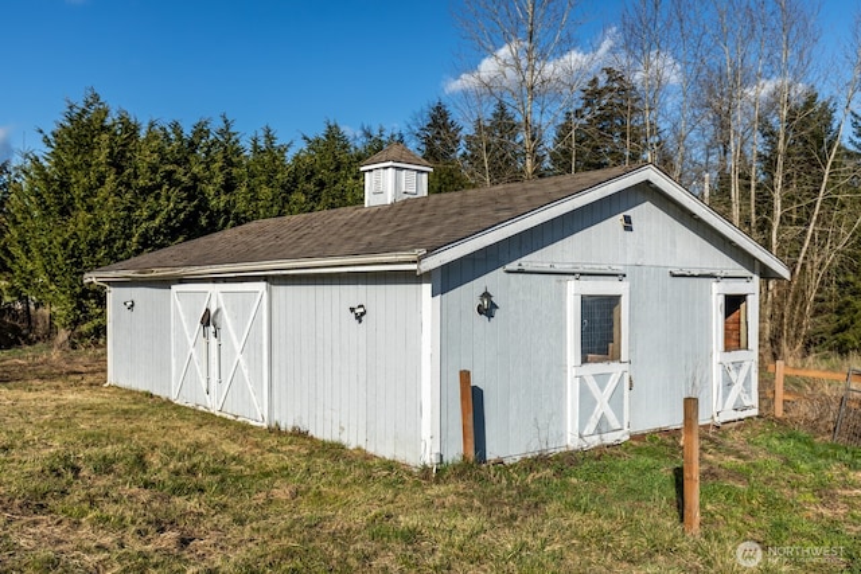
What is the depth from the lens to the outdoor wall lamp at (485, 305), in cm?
739.1
